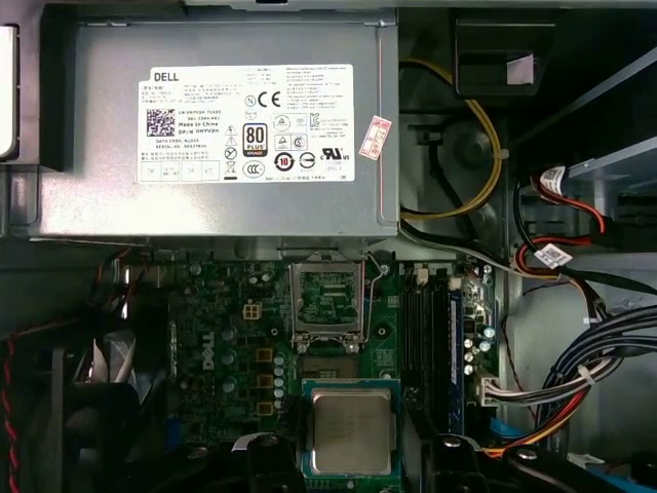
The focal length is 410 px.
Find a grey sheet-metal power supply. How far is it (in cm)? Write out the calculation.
Pixel: (220, 123)
Edges: (70, 124), (397, 124)
Span in the image = 397 − 70 = 327 px
True span ≈ 11.8 cm
Distance = focal length × true span ÷ span in the image = 410 × 11.8 ÷ 327 = 14.8 cm
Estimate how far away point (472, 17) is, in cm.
14.5
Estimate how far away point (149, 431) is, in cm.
22.7
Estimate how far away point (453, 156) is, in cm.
29.9
